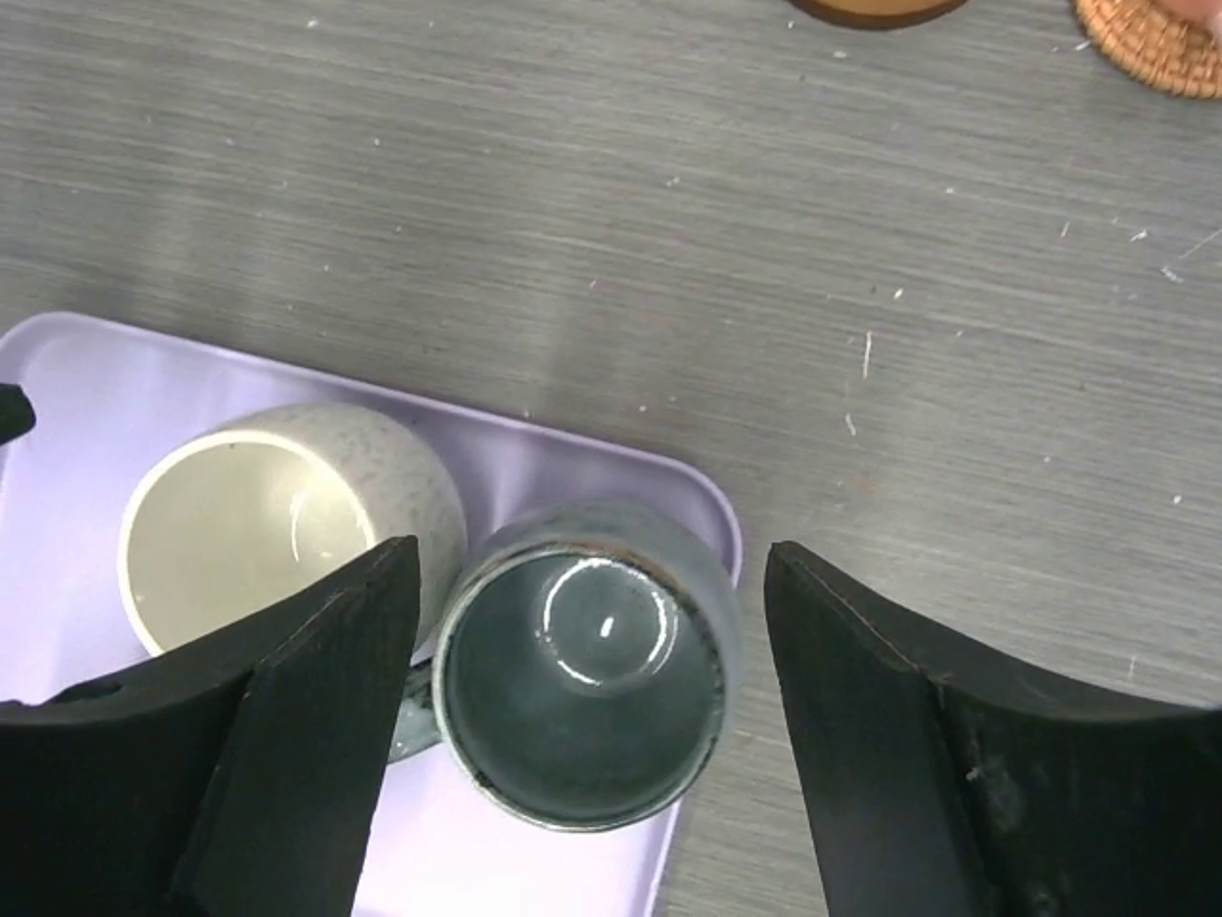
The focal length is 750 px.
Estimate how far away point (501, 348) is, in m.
0.289
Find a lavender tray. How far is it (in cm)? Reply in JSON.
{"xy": [121, 392], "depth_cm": 30.2}
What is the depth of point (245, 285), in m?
0.298
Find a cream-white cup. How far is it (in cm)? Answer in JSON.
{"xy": [281, 495], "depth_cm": 29.2}
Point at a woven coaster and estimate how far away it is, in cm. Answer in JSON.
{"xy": [1159, 48], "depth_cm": 25.9}
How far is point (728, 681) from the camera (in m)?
0.202
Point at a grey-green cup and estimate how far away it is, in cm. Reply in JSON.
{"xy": [579, 686], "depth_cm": 28.4}
